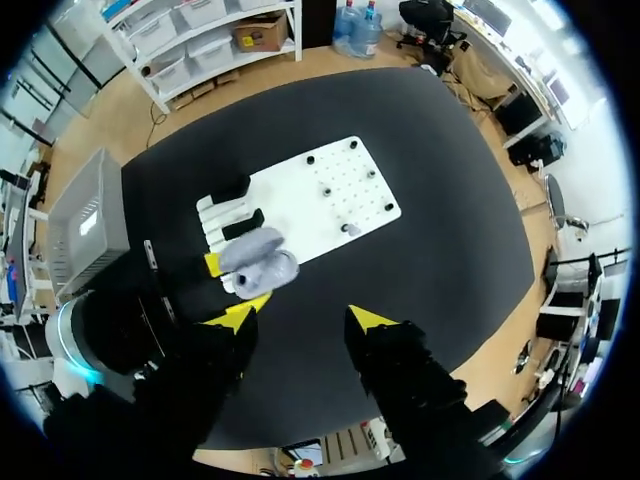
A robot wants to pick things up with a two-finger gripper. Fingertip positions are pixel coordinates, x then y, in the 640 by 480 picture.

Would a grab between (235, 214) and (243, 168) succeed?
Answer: Yes

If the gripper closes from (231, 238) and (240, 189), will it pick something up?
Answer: No

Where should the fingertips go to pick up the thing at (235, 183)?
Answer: [[211, 204], [258, 181]]

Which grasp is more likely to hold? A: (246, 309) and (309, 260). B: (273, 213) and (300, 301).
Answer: B

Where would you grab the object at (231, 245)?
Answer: [[225, 242], [303, 287]]

